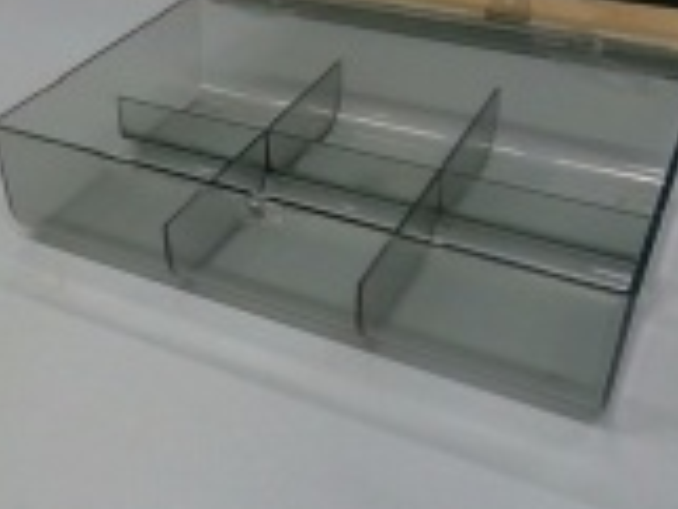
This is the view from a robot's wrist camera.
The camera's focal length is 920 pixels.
depth of the spot at (284, 10)
A) 1532 millimeters
B) 718 millimeters
C) 337 millimeters
C)
Find the distance between the spot at (419, 452) and the camera.
A) 405 millimeters
B) 223 millimeters
C) 736 millimeters
B)
Tell me the distance from the viewpoint to the spot at (90, 246).
A) 47 millimeters
B) 84 millimeters
C) 152 millimeters
D) 273 millimeters
D)
How far back from the lens is the spot at (545, 309)?
A) 213 millimeters
B) 336 millimeters
A)
Please report the distance between the lens and the spot at (427, 103).
A) 331 millimeters
B) 192 millimeters
C) 571 millimeters
A)
Which is closer to where the photo was taken from, the spot at (528, 405) or the spot at (271, 174)?
A) the spot at (528, 405)
B) the spot at (271, 174)
A)
What's the as-the-crow-flies distance from the spot at (419, 452) to the spot at (427, 103)?
A) 70 millimeters
B) 310 millimeters
C) 148 millimeters
C)
